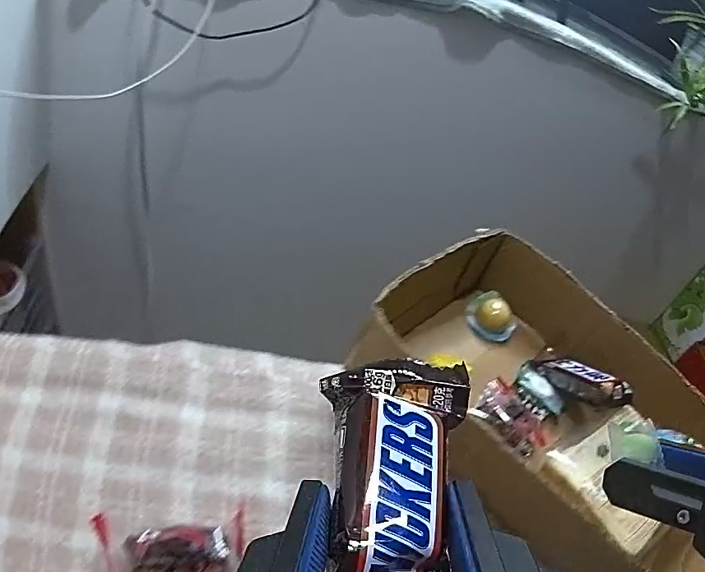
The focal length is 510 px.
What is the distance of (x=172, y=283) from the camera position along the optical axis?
76.4 cm

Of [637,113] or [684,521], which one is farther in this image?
[637,113]

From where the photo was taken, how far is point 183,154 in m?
0.619

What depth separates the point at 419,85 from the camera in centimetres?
57.9

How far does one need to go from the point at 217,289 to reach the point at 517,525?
2.056 ft

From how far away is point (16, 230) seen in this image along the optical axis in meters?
0.625

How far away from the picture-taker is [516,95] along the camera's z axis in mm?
588

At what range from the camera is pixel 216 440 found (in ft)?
0.831

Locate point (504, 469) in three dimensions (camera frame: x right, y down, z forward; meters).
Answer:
(0.076, 0.091, 0.233)

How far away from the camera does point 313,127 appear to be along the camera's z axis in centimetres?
61.3

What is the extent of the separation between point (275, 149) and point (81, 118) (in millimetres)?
261

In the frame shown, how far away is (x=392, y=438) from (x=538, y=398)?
24.5cm

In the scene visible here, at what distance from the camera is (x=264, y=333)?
2.820ft

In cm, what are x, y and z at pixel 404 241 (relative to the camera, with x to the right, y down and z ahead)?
(7.5, -6.7, 74.4)

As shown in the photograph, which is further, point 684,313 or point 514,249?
point 684,313

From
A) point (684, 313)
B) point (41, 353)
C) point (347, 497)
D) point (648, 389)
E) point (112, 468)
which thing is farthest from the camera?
point (684, 313)

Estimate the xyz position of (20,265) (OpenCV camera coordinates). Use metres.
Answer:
(-0.472, -0.048, 0.610)

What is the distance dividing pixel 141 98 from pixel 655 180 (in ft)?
2.403

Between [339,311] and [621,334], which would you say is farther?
[339,311]

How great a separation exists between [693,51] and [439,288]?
0.639 metres

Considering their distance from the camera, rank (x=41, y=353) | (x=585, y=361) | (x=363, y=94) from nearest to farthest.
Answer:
(x=41, y=353)
(x=585, y=361)
(x=363, y=94)

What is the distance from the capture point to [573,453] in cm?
26.7

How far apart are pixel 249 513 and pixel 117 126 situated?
0.535m
